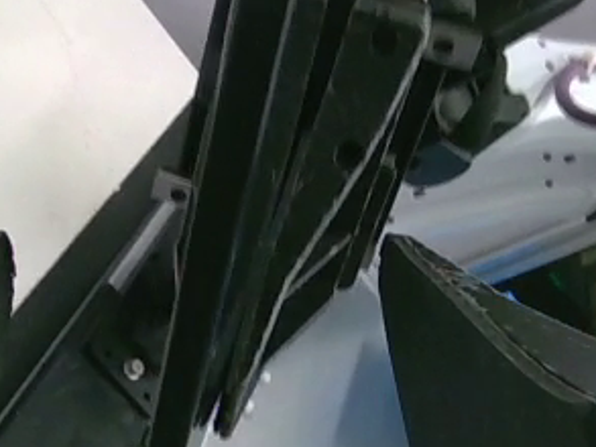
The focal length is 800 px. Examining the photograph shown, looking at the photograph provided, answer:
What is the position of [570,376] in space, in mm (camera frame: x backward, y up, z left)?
(-86, -15, -27)

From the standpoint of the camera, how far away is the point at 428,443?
0.125 metres

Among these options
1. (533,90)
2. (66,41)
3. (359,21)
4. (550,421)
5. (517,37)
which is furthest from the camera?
(66,41)

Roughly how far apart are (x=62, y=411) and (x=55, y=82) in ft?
0.847

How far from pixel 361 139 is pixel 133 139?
460mm

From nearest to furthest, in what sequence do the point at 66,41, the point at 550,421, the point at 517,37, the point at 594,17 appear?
the point at 550,421 → the point at 517,37 → the point at 66,41 → the point at 594,17

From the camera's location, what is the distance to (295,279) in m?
0.243

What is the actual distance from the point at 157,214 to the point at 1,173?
14.8cm

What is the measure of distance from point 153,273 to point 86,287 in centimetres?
5.3

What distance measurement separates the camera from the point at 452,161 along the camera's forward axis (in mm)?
364

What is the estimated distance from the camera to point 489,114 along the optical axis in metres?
0.351

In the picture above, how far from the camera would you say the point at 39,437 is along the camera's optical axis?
463mm

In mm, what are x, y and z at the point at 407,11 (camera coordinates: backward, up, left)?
(-220, 59, -30)

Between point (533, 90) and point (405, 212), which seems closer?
point (533, 90)

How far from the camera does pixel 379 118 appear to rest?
0.224 metres

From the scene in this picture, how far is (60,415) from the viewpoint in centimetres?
48.2

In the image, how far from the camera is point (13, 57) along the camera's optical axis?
0.572 metres

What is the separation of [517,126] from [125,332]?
29.0 centimetres

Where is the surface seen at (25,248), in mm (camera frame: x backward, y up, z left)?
(-513, -17, 180)

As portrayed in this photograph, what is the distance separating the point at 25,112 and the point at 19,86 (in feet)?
0.075

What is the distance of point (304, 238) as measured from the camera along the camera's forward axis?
0.222m

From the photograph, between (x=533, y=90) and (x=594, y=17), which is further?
(x=594, y=17)
